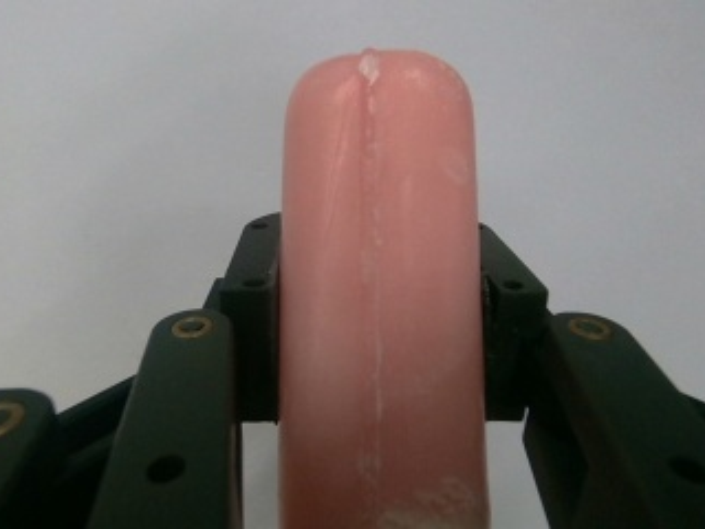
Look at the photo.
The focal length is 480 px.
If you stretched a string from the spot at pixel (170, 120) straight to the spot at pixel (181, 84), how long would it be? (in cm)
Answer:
roughly 1.6 centimeters
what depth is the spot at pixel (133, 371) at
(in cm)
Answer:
roughly 15.6 centimeters
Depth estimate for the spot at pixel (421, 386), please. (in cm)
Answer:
roughly 6.1 centimeters
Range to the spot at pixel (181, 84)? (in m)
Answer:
roughly 0.185 meters
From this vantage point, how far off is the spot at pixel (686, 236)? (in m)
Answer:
roughly 0.185 meters
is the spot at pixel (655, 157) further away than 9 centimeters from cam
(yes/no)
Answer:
yes
